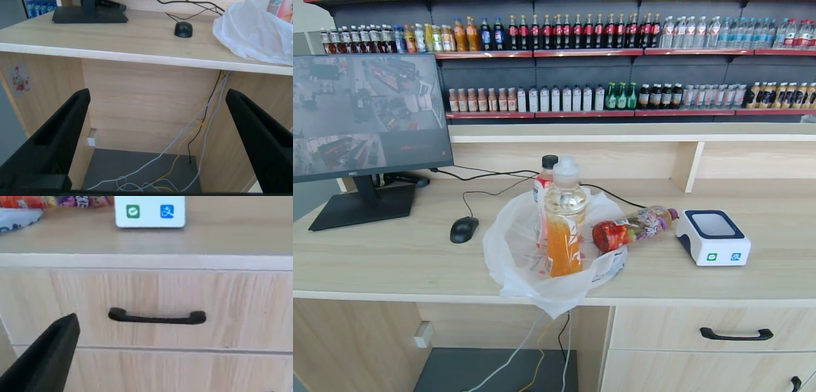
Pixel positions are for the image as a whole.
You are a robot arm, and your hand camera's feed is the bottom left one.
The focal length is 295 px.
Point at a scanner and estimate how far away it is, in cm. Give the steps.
Position in the image: (149, 200)
Opposite edges: (114, 200), (185, 200)
Span in the image = 185 - 114 = 71 px
Physical span ≈ 9.5 cm
Distance from the camera = focal length × physical span / span in the image = 295 × 9.5 / 71 = 39.5 cm
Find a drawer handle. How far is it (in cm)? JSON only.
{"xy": [156, 318], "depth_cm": 41.9}
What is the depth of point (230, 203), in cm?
51.9
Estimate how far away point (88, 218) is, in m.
0.469
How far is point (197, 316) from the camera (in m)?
0.401
